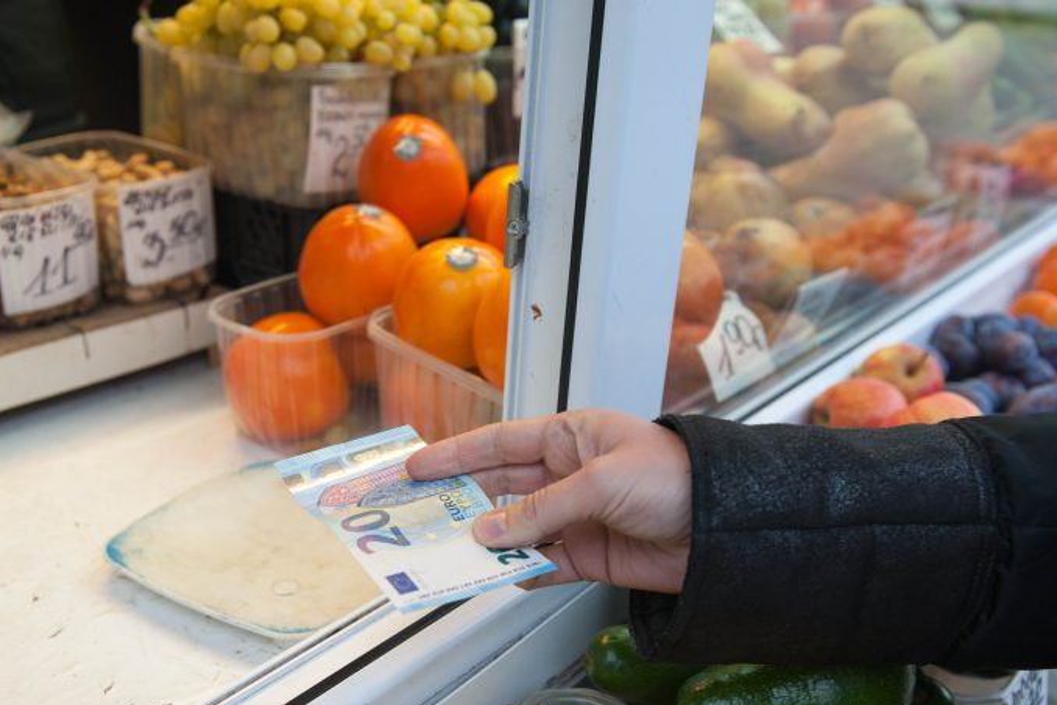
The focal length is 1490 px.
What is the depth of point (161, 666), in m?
0.76
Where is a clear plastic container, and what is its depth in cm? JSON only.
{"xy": [19, 230], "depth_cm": 93.2}
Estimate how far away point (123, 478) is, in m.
0.92
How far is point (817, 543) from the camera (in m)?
0.66
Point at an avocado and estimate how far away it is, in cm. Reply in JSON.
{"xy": [792, 694], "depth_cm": 73.2}
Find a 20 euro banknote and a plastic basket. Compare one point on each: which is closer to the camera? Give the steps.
20 euro banknote: at (404, 520), depth ≈ 68.6 cm
Plastic basket: at (292, 371), depth ≈ 92.6 cm
Compare the depths: 68.6 < 92.6
Answer: 20 euro banknote
